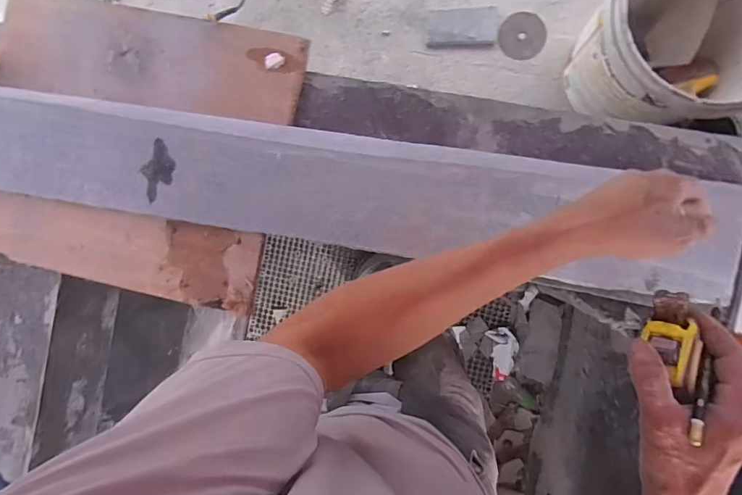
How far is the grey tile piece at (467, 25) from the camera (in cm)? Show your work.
Edges: (426, 28), (499, 26)
Actual span ≈ 16.5 cm
Apparent span = √((499 − 426)² + (28 − 26)²) = 73 px
Focal length ≈ 430 px
Depth = focal length × actual span / apparent span = 430 × 16.5 / 73 = 97.2 cm
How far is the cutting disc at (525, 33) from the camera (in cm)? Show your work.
Edges: (497, 36), (546, 36)
Actual span ≈ 11.1 cm
Apparent span = 546 − 497 = 49 px
Depth = focal length × actual span / apparent span = 430 × 11.1 / 49 = 97.4 cm
